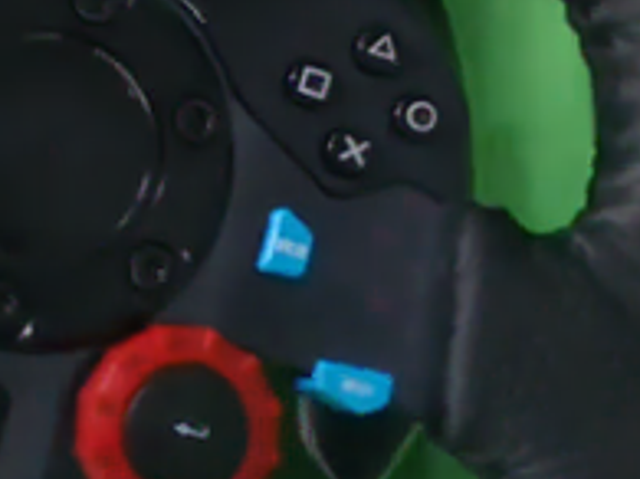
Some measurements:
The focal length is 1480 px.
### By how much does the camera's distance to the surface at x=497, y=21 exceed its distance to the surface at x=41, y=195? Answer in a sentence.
Depth-wise, the surface at x=497, y=21 exceeds the surface at x=41, y=195 by 0.170 meters.

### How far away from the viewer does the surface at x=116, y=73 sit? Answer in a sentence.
The depth of the surface at x=116, y=73 is 0.226 meters.

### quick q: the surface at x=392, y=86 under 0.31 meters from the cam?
Yep.

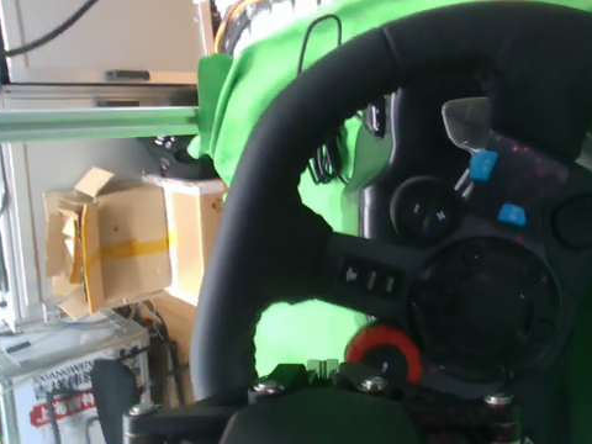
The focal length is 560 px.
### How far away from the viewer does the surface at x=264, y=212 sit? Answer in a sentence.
The depth of the surface at x=264, y=212 is 0.241 meters.

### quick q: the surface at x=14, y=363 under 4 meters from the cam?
Yep.

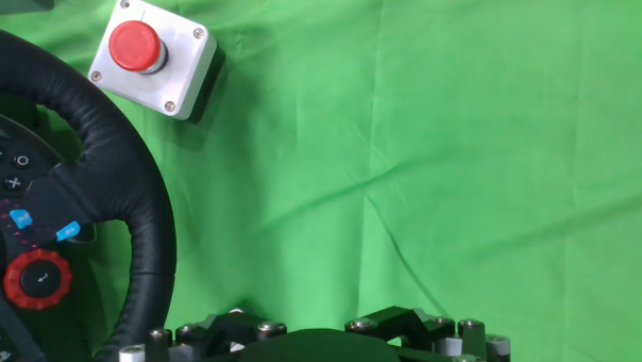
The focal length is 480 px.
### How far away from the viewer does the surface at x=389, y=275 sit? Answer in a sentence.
The depth of the surface at x=389, y=275 is 0.419 meters.

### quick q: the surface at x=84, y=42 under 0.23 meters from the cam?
Nope.

